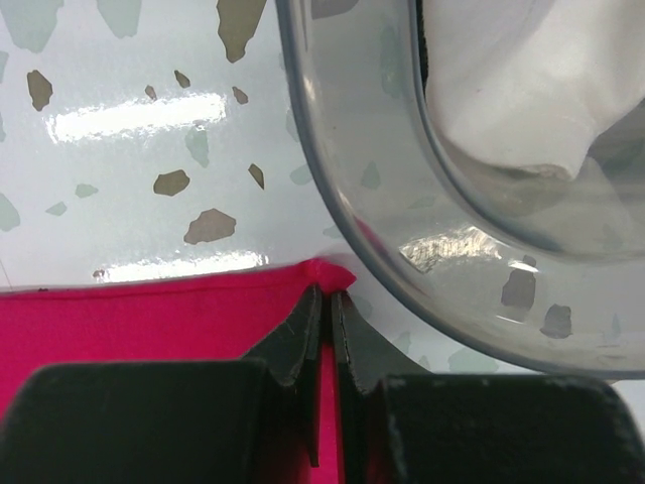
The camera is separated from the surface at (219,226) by 0.145 meters.
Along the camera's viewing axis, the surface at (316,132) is 0.134 meters out.
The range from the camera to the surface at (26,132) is 0.138 meters.
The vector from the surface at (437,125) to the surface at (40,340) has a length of 0.179 meters.
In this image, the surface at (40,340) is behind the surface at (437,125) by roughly 0.033 meters.
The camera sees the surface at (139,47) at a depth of 0.126 meters.
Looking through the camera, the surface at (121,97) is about 0.132 meters away.
